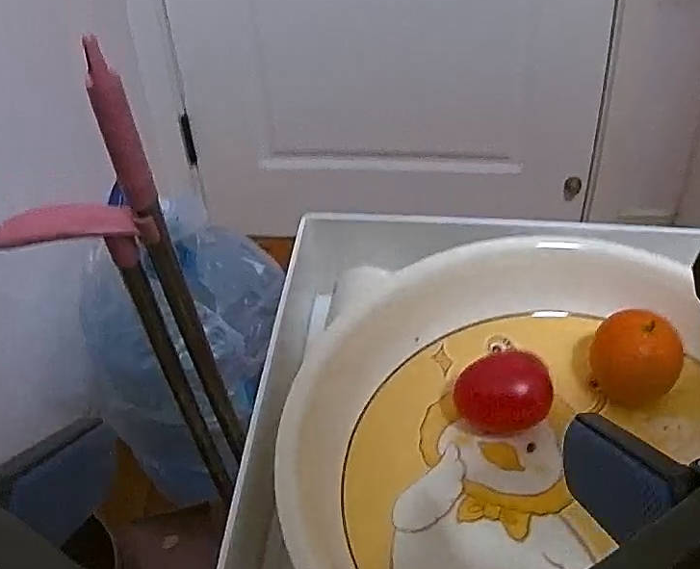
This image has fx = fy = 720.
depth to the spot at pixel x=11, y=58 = 0.806 meters
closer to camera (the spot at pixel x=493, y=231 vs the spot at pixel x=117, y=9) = the spot at pixel x=493, y=231
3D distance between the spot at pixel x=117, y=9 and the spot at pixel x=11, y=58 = 0.346 meters
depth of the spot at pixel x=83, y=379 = 1.067 meters
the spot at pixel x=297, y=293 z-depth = 0.271 meters
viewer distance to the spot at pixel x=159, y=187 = 1.387 meters
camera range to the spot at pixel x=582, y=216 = 1.370 meters
